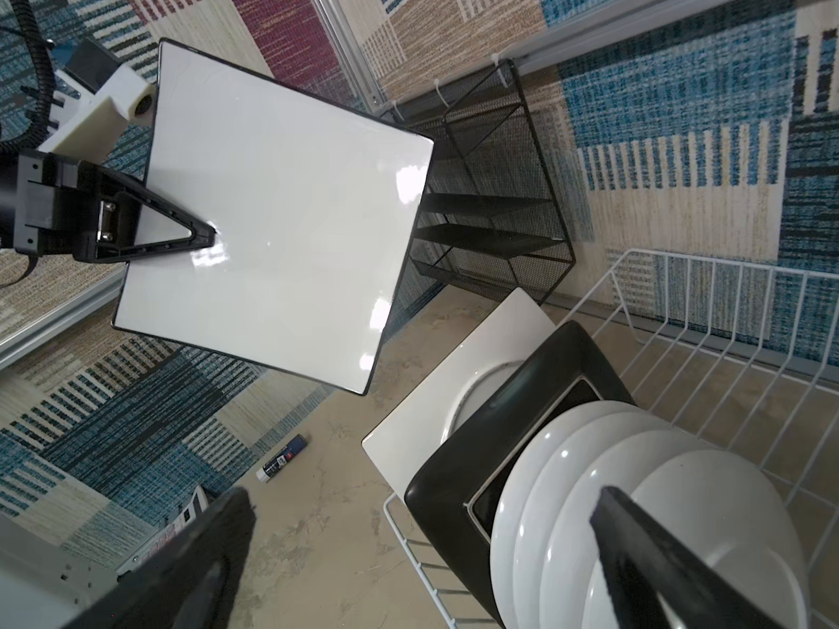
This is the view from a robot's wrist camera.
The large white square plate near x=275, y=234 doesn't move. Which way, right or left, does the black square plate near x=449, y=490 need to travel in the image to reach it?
left
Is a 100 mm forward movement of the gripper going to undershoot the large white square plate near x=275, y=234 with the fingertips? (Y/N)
Y
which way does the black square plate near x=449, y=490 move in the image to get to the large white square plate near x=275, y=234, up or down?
up
